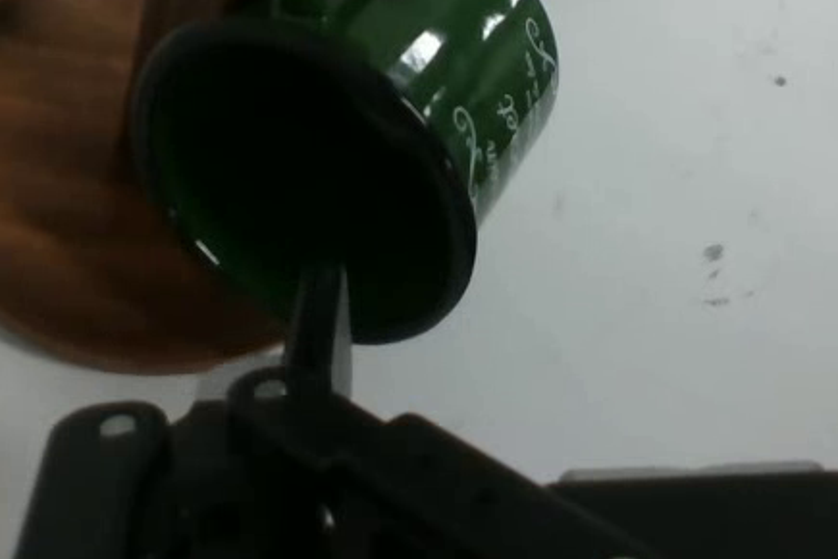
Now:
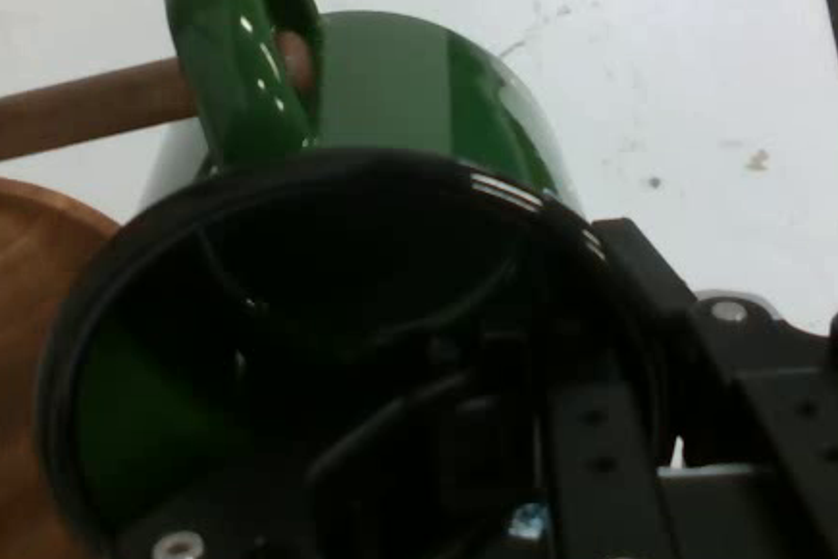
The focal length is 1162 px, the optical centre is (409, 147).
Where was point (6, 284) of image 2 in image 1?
hidden
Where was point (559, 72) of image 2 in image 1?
out of view
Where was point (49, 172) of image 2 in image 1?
out of view
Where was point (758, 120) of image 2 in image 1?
out of view
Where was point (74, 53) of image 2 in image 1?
out of view
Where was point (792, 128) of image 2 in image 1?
out of view
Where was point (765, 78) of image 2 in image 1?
out of view
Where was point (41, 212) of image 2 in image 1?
out of view
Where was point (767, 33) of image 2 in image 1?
out of view
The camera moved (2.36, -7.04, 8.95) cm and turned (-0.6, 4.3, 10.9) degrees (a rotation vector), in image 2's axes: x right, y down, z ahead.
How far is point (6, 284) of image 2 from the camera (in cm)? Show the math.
Same point in image 1: hidden, so can't triangulate
Depth ~ 30.7 cm
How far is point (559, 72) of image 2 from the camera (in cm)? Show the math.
Same point in image 1: out of view, so can't triangulate
Depth ~ 42.8 cm
